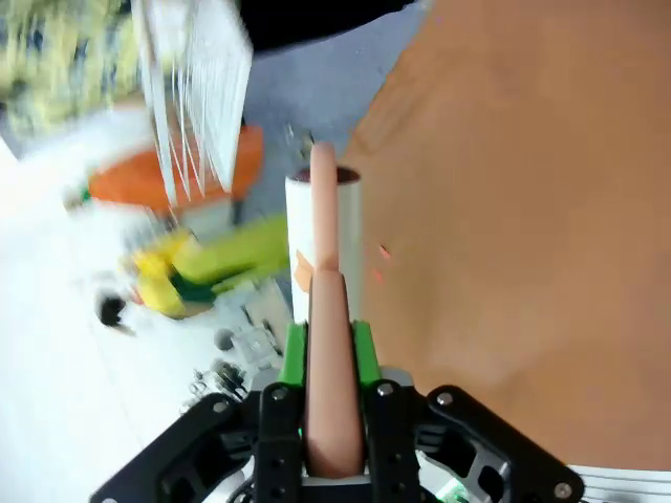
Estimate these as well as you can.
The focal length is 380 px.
Between the handle at (326, 314) and point (319, 383), which is nearer the lens?
Options: the handle at (326, 314) | point (319, 383)
point (319, 383)
Could you estimate how far point (334, 473) is from the camera?
Options: 0.05m | 0.09m
0.09m
Check if point (23, 325) is closer to camera than point (556, 440).
Options: No | Yes
No
